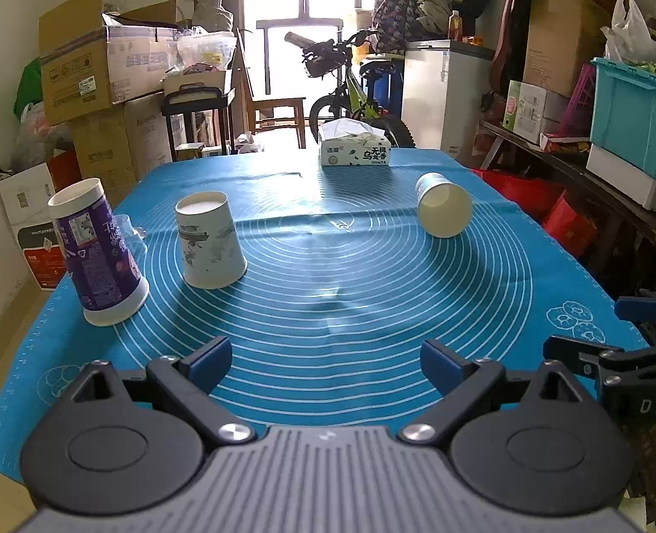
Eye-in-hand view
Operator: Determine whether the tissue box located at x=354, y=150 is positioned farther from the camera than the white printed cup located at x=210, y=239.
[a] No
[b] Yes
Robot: [b] Yes
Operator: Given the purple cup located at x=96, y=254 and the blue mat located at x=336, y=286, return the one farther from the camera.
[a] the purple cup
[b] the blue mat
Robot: [b] the blue mat
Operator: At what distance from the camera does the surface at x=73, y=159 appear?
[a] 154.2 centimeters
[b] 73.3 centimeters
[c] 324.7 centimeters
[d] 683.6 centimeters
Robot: [b] 73.3 centimeters
